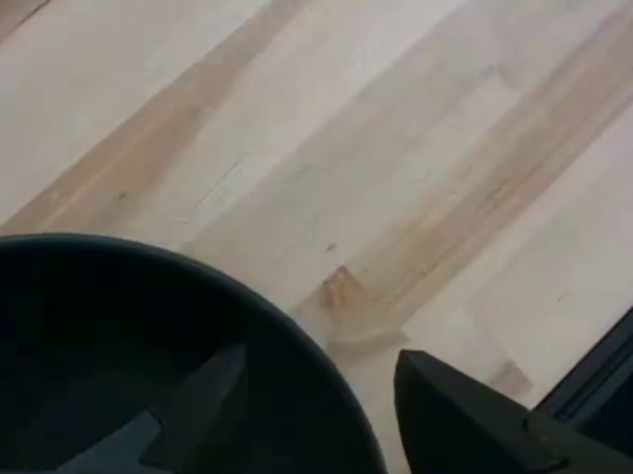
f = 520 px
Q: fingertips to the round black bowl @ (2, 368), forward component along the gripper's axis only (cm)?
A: 4 cm
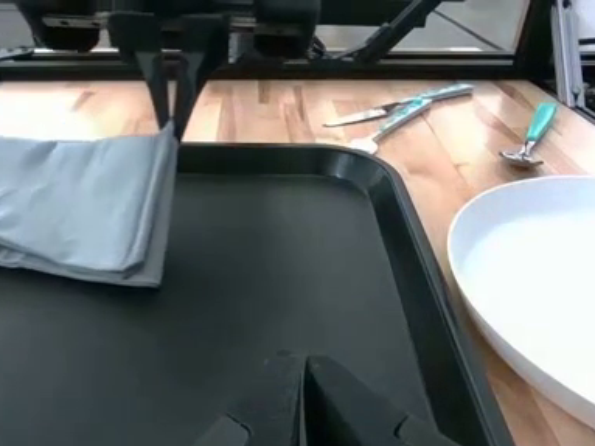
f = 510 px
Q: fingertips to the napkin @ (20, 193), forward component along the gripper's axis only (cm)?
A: 23 cm
